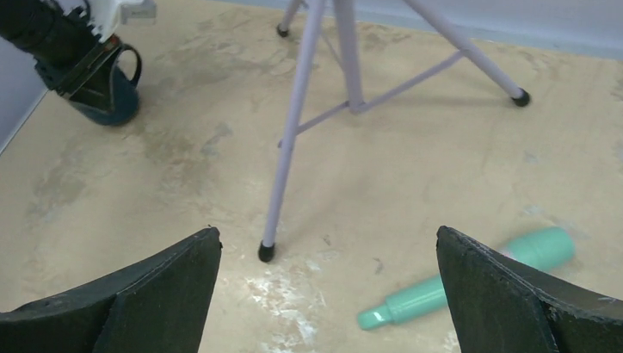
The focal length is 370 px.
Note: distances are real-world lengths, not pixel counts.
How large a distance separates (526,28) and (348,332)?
0.492 metres

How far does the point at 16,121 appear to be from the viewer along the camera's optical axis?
67.8 centimetres

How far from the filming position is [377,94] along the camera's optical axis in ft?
1.755

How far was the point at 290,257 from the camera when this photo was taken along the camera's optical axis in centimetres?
45.7

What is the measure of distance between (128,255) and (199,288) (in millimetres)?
433

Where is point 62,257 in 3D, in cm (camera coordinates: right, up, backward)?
(-34.0, -11.0, -51.9)

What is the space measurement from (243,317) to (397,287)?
184 mm

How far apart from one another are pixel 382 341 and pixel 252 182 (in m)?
0.260

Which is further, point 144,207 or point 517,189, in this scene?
point 144,207

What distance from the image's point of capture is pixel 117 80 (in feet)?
1.828

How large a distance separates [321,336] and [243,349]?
0.090m

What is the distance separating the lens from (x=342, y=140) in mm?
513

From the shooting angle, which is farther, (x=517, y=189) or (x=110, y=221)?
(x=110, y=221)

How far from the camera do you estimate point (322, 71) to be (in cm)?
57.2

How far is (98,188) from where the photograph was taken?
558 mm

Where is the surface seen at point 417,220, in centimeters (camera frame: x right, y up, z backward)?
(12.9, -5.4, -44.5)

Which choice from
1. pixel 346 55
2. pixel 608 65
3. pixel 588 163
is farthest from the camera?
pixel 608 65

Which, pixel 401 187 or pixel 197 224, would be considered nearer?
pixel 401 187

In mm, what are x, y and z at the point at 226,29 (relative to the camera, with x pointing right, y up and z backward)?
(-143, 249, -651)

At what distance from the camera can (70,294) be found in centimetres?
8.6

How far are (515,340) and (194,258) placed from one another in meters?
0.094

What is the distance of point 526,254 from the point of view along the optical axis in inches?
14.39

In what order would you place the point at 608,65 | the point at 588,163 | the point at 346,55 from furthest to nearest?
the point at 608,65, the point at 588,163, the point at 346,55
